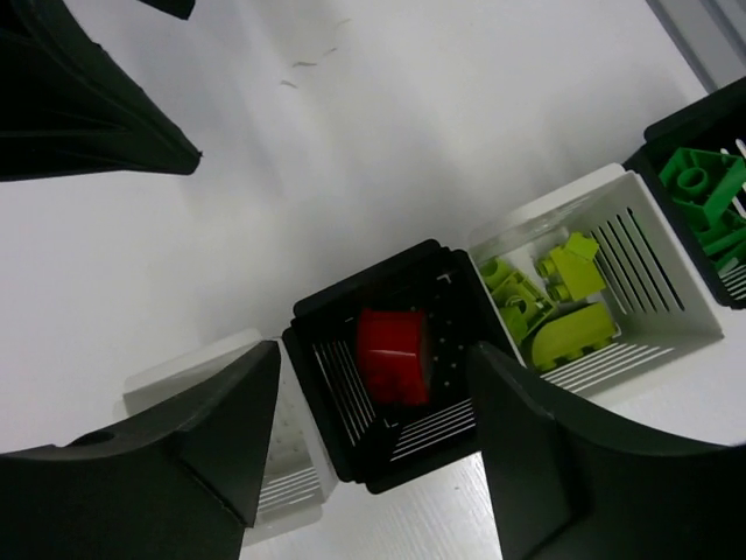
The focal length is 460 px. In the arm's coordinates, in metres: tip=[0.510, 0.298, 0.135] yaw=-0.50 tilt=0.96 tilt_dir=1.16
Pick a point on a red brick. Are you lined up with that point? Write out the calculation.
Red brick: pixel (393, 356)
Going straight down, the gripper lands at: (392, 346)
Error right in the image ≈ 0.000 m
Error up in the image ≈ -0.004 m
Image right, in the arm's axes = (cos(yaw), sin(yaw)) = (cos(-0.50), sin(-0.50)) = (0.878, -0.479)
Image up, in the arm's axes = (-sin(yaw), cos(yaw)) = (0.479, 0.878)
Move = error right × image right + error up × image up = 0.000 × (0.878, -0.479) + (-0.004) × (0.479, 0.878) = (-0.002, -0.004) m
Goal = tip + move = (0.510, 0.298) + (-0.002, -0.004) = (0.508, 0.294) m
Length of the move = √((-0.002)² + (-0.004)²) = 0.004 m
Lined up (within 0.02 m)? 0.004 < 0.02, so yes
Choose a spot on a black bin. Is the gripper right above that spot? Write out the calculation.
Black bin: pixel (350, 293)
Going straight down, the gripper lands at: (392, 346)
Error right in the image ≈ -0.016 m
Error up in the image ≈ 0.023 m
Image right, in the arm's axes = (cos(yaw), sin(yaw)) = (cos(-0.50), sin(-0.50)) = (0.878, -0.479)
Image up, in the arm's axes = (-sin(yaw), cos(yaw)) = (0.479, 0.878)
Move = error right × image right + error up × image up = -0.016 × (0.878, -0.479) + 0.023 × (0.479, 0.878) = (-0.003, 0.028) m
Goal = tip + move = (0.510, 0.298) + (-0.003, 0.028) = (0.507, 0.326) m
Length of the move = √((-0.003)² + 0.028²) = 0.028 m
Lined up (within 0.02 m)? 0.028 ≥ 0.02, so no
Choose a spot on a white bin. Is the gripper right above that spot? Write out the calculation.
White bin: pixel (634, 261)
Going straight down, the gripper lands at: (392, 346)
Error right in the image ≈ 0.114 m
Error up in the image ≈ 0.039 m
Image right, in the arm's axes = (cos(yaw), sin(yaw)) = (cos(-0.50), sin(-0.50)) = (0.878, -0.479)
Image up, in the arm's axes = (-sin(yaw), cos(yaw)) = (0.479, 0.878)
Move = error right × image right + error up × image up = 0.114 × (0.878, -0.479) + 0.039 × (0.479, 0.878) = (0.119, -0.020) m
Goal = tip + move = (0.510, 0.298) + (0.119, -0.020) = (0.629, 0.278) m
Length of the move = √(0.119² + (-0.020)²) = 0.121 m
Lined up (within 0.02 m)? 0.121 ≥ 0.02, so no
